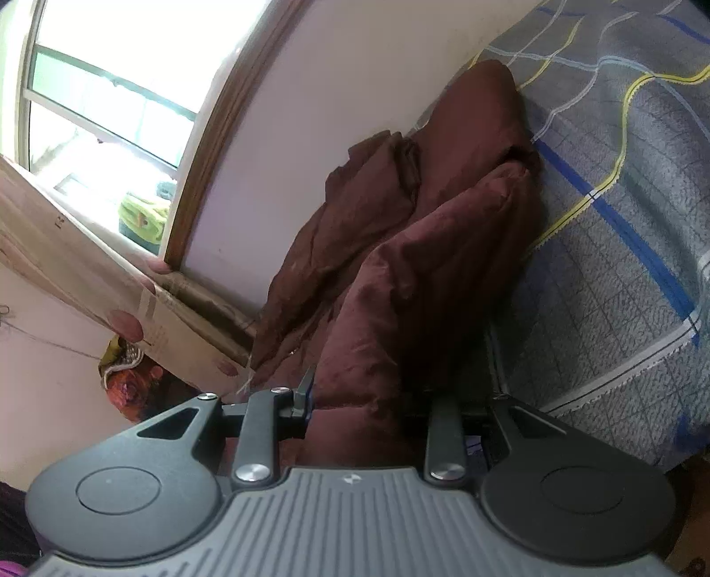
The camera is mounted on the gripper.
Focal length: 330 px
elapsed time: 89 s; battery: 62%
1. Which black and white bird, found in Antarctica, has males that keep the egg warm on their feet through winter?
The emperor penguin
2. Given the surface at column 194, row 278 and the surface at column 505, row 88, return the one closer to the camera.
the surface at column 505, row 88
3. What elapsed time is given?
89 seconds
4. Depth to the surface at column 369, row 426, please.
89 mm
5. Find the distance between the patterned curtain at column 89, row 275 and the camera.
809 mm
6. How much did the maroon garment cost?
The photo doesn't show a price, so I can't tell what it cost.
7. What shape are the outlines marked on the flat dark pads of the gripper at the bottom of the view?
They are oval.
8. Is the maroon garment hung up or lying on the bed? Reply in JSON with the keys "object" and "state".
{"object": "maroon garment", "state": "lying on the bed"}
9. Relative to the camera, is the surface at column 414, row 94 nearer than the surface at column 188, row 209? Write 1 for yes and 0 for no.
1
